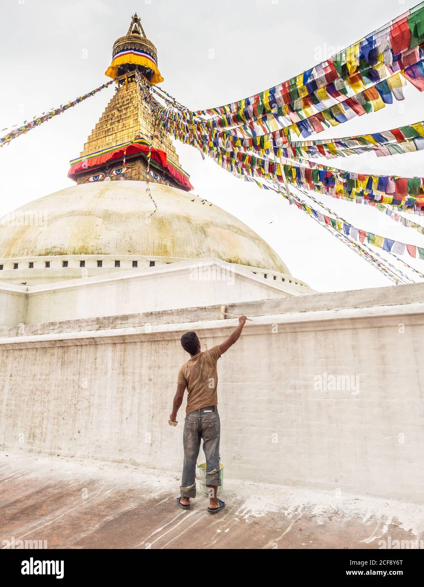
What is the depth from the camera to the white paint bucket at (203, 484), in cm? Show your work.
Opposite edges: (205, 463), (205, 496)
Actual span across the line of sight ≈ 25.2 cm
Apparent span = 496 - 463 = 33 px
Focal length ≈ 400 px
Depth = focal length * actual span / apparent span = 400 * 25.2 / 33 = 305.5 cm
